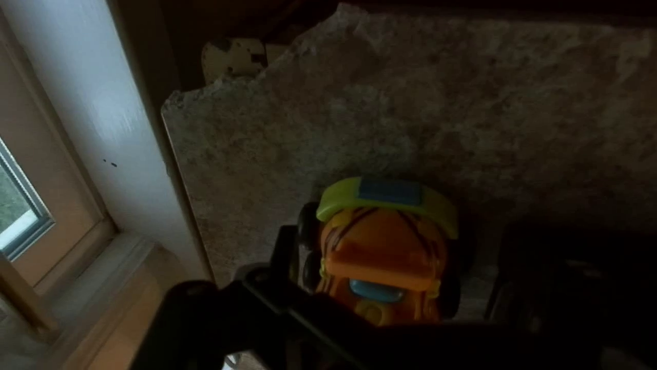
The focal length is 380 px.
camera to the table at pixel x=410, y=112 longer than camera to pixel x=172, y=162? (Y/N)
N.

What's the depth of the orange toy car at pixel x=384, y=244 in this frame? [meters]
It's about 0.168 m away.

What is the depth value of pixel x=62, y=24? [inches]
About 9.8 in from the camera.

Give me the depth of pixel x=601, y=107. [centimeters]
Approximately 15.9 cm.

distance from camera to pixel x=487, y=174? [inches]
About 7.6 in from the camera.

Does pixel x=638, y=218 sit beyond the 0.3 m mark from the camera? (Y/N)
N.

